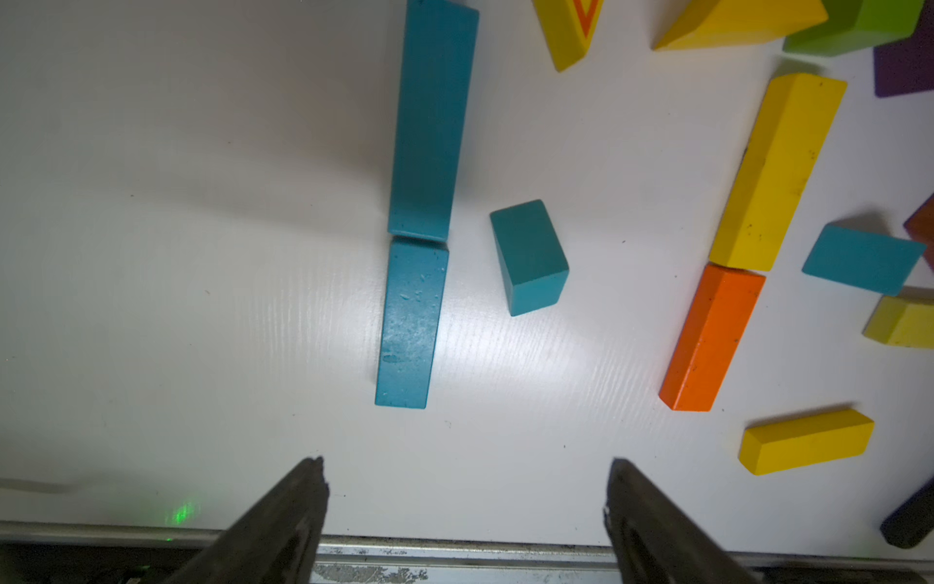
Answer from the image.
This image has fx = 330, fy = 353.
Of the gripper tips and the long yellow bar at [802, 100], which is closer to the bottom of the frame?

the gripper tips

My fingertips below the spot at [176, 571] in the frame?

no

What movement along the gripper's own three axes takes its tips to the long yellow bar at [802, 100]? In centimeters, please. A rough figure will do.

16 cm right; 9 cm up; 12 cm forward

